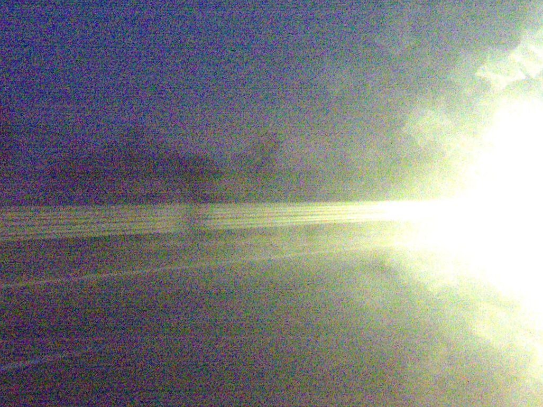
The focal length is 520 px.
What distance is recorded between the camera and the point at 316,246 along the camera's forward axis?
14.2m

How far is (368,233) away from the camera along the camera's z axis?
18520 millimetres

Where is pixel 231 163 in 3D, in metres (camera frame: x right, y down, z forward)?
(-1.45, -1.40, 18.98)

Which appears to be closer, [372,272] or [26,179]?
[372,272]

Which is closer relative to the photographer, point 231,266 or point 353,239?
point 231,266

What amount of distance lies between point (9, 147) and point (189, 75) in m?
68.5

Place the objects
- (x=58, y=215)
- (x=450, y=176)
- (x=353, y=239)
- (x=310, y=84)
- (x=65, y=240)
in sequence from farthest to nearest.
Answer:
(x=450, y=176) > (x=353, y=239) > (x=65, y=240) > (x=58, y=215) > (x=310, y=84)

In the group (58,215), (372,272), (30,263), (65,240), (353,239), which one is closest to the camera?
(372,272)

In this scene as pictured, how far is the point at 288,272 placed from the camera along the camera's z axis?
9658 millimetres

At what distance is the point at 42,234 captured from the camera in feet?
37.5

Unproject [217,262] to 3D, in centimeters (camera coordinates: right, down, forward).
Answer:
(-112, 117, 1080)

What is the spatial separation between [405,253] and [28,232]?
857 centimetres

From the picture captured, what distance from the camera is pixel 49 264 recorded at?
10.9m

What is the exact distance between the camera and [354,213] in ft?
63.8

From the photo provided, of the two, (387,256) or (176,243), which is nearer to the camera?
(387,256)

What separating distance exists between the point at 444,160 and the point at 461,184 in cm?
221

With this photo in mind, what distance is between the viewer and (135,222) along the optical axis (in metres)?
13.2

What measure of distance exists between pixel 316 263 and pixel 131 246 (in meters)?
5.01

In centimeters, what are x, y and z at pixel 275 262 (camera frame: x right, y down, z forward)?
(8, 118, 1091)

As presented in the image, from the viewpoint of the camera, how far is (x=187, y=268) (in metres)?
9.81

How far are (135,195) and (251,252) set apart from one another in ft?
20.5

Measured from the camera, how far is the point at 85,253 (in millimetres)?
11826

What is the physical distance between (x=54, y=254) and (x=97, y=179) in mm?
5666
